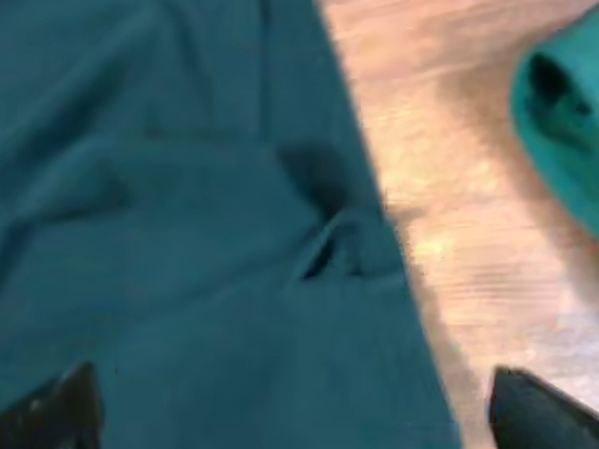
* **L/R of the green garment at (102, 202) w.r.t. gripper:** left
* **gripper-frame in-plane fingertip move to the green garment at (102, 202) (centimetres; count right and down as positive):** -9.9, 2.6
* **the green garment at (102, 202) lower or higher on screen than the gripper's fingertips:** higher
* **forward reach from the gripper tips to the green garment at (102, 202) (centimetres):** 14.5
